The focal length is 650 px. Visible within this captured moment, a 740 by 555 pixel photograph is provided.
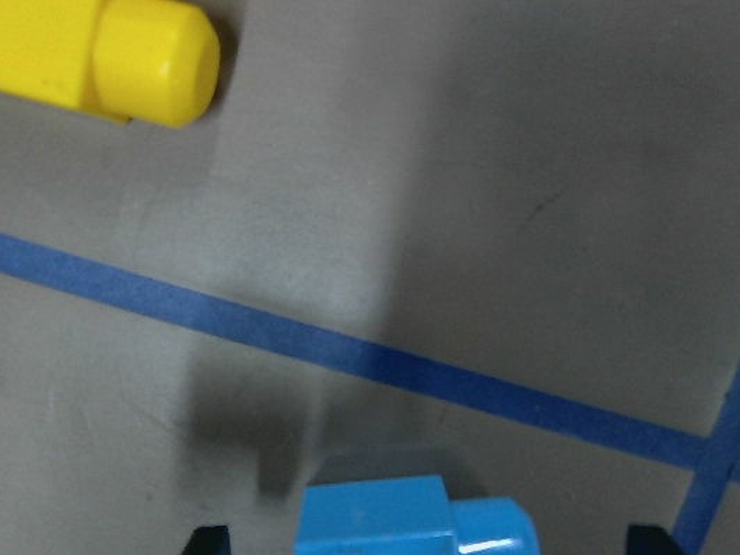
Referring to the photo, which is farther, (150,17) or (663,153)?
(663,153)

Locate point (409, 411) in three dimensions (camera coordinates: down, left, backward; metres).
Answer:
(0.036, -0.011, -0.173)

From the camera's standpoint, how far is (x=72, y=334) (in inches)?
6.69

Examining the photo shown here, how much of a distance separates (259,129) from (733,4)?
0.121 m

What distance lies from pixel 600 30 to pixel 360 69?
60 millimetres

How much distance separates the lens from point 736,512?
17.6cm

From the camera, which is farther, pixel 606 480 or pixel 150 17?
pixel 606 480

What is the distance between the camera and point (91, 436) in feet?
0.568

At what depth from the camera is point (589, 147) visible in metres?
0.165

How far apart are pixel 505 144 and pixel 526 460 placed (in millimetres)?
85

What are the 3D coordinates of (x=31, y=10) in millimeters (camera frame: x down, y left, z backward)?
(-53, 67, -131)

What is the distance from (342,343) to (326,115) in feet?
0.191

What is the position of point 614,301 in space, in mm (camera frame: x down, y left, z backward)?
(6, -64, -169)

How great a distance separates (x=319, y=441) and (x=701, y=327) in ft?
0.348

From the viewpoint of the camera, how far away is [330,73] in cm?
16.3

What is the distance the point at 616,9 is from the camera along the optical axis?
0.528ft

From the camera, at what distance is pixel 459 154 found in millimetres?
165

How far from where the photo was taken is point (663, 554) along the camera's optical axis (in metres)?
0.126

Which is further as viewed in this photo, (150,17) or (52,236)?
(52,236)

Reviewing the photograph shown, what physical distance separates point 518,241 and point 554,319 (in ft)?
0.076

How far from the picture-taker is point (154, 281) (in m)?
0.168
